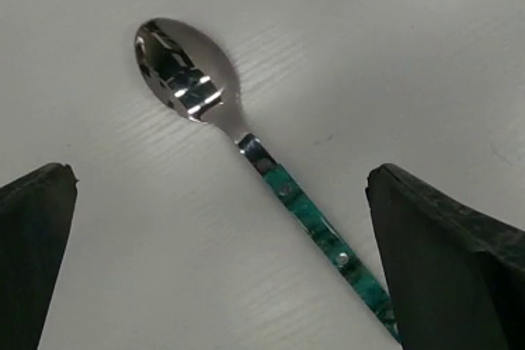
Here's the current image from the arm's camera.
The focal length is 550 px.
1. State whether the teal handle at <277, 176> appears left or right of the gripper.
Right
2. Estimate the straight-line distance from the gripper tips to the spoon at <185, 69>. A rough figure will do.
Around 12 centimeters
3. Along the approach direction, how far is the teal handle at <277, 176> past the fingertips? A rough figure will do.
Around 7 centimeters
